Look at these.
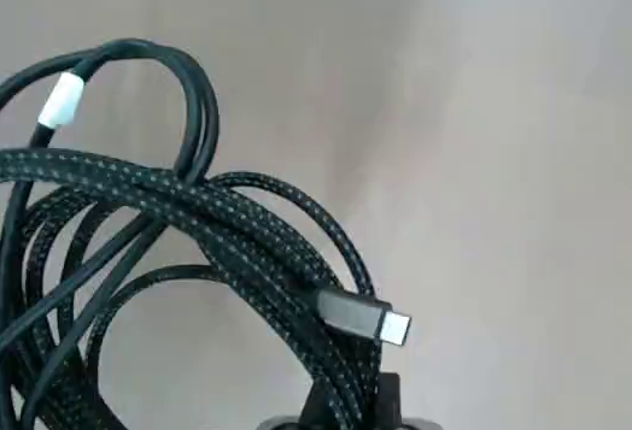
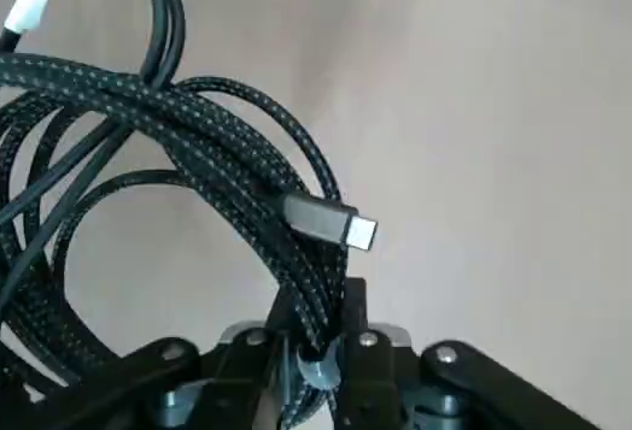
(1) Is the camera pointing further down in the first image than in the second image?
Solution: no
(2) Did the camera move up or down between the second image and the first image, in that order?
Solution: up
